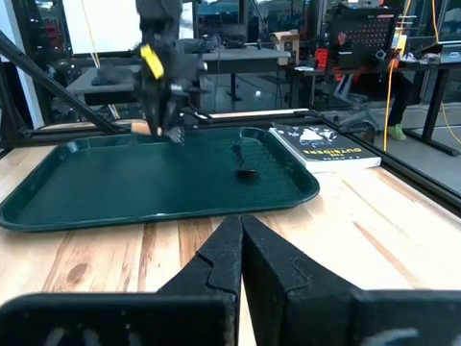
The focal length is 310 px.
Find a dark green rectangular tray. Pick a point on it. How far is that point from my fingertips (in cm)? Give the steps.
Where the fingertips would meet: at (242, 227), depth ~ 10.9 cm
Dark green rectangular tray: at (121, 179), depth ~ 53.6 cm
Ahead = object depth - fingertip depth = 53.6 - 10.9 = 42.7 cm
Right of the fingertips ~ -16.5 cm
Down from the fingertips ~ -0.9 cm
Distance = sqrt(ahead**2 + right**2 + down**2) = sqrt(42.7**2 + (-16.5)**2 + (-0.9)**2) = 45.8 cm
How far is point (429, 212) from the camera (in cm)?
41.9
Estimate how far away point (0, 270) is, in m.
0.34
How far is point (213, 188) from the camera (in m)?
0.50
